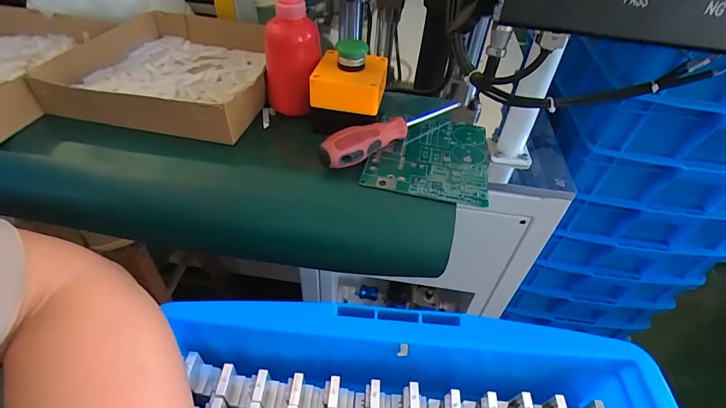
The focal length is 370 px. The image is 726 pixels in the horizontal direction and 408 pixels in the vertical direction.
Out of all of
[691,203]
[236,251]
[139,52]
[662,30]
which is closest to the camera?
[662,30]

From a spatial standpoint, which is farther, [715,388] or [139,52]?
[715,388]

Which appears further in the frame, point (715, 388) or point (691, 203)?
point (715, 388)

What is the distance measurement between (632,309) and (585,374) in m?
0.83

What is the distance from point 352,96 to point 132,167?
235 mm

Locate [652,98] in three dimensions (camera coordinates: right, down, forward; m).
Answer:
(0.471, -0.171, 0.601)

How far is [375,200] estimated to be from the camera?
35.3 centimetres

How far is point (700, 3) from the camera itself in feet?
0.79

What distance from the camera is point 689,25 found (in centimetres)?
24.7

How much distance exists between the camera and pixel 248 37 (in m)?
0.54

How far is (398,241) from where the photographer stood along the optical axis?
0.35 metres

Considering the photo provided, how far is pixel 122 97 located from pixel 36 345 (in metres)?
0.25

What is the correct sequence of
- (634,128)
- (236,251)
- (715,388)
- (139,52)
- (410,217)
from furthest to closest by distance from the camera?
1. (715,388)
2. (634,128)
3. (139,52)
4. (236,251)
5. (410,217)

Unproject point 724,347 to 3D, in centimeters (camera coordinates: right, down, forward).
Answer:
(133.6, 53.1, 136.3)

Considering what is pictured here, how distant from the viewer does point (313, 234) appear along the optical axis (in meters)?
0.37

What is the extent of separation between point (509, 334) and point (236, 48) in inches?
20.60

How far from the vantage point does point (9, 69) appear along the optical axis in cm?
45.4

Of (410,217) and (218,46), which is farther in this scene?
(218,46)

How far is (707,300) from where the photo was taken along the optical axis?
4.709 ft

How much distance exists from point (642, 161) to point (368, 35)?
3.345 feet

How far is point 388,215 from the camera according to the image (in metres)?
0.35

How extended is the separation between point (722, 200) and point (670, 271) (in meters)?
0.23

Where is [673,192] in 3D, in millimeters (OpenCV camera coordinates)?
(586, -22, 697)
